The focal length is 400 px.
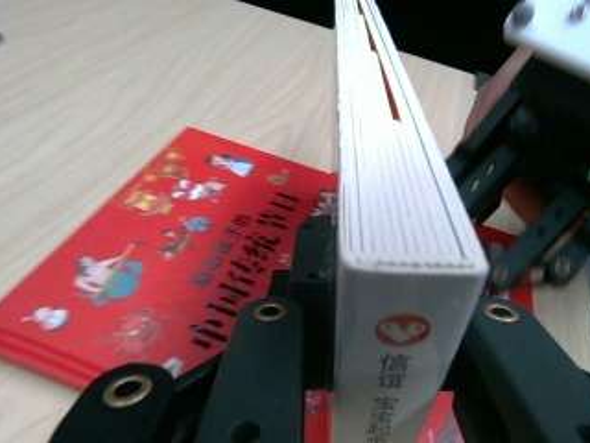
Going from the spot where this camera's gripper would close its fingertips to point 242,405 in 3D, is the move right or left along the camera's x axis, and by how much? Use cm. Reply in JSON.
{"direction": "left", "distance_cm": 2.5}

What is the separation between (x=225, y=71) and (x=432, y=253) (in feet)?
1.204

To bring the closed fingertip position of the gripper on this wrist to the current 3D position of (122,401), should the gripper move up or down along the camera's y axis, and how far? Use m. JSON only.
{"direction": "down", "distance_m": 0.017}

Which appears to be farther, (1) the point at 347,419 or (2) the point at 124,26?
(2) the point at 124,26

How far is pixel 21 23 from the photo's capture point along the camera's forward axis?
0.390 metres

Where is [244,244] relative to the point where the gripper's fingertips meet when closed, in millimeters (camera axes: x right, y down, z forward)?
(-46, 5, 110)

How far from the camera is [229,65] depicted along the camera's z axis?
15.13 inches

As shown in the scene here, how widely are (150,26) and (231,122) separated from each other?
18.3 cm

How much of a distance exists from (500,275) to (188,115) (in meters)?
0.256

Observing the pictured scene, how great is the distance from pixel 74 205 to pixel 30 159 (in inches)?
2.13

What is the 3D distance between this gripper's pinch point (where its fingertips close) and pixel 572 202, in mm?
97

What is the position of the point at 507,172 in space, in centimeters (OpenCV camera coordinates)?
(9.2, -2.1, 16.5)

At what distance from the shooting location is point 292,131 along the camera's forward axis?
32.1 cm

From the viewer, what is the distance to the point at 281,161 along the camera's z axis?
276 millimetres

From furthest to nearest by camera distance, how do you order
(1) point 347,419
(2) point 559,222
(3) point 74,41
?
(3) point 74,41 > (2) point 559,222 > (1) point 347,419

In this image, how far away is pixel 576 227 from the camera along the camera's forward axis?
151mm

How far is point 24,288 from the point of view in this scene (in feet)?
0.625

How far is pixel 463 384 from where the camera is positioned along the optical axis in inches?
2.77

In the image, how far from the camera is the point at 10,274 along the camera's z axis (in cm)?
20.8

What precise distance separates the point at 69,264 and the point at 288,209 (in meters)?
0.117

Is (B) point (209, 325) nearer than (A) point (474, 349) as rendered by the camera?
No

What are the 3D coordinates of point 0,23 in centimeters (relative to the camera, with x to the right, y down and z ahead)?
(-26.7, -18.1, 38.6)

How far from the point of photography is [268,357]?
0.204ft

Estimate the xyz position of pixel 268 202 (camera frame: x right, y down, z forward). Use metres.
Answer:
(-0.016, -0.012, 0.246)

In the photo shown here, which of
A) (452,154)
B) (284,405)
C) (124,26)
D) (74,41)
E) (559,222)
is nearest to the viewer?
(284,405)

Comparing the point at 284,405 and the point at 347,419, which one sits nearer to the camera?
the point at 284,405

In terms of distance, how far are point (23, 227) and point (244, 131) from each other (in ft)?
0.511
